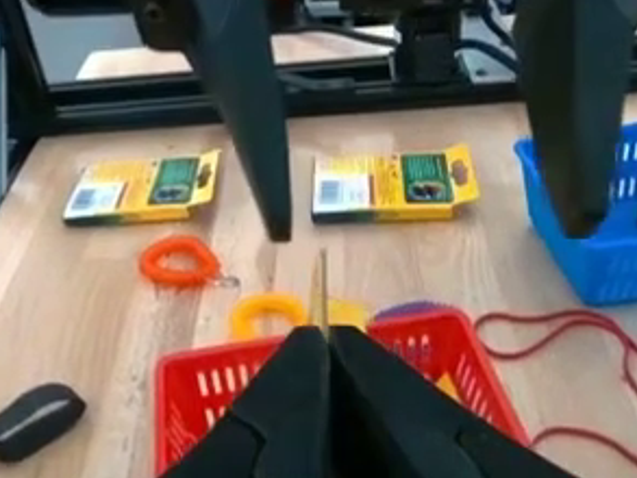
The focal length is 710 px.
Operator: Answer this for the image: the point at 88,333 closer to the camera than the point at 581,183?
Robot: No.
Operator: Not the pixel distance, the real one: how far is the point at 9,190 from the point at 581,183? I need it in inches.
Robot: 21 in.
Operator: Find the depth of the point at 566,461. I need it in inches.
Robot: 14 in.
